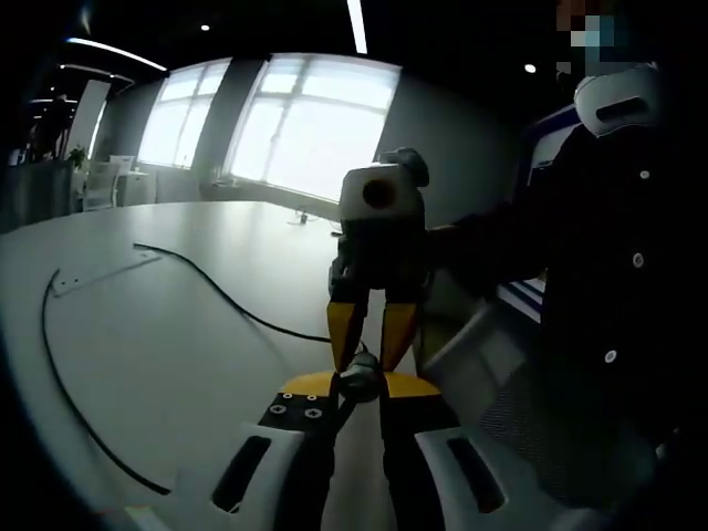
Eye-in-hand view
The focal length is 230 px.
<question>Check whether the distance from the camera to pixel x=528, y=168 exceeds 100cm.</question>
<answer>Yep.</answer>
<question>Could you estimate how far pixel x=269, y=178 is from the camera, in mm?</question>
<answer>2440mm.</answer>
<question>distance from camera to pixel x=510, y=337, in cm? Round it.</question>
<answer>25cm.</answer>
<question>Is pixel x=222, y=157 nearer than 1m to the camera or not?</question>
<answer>Nope.</answer>
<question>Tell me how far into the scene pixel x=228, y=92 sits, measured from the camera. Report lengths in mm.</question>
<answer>2152mm.</answer>
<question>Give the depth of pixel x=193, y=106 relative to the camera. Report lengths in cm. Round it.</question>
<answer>223cm.</answer>
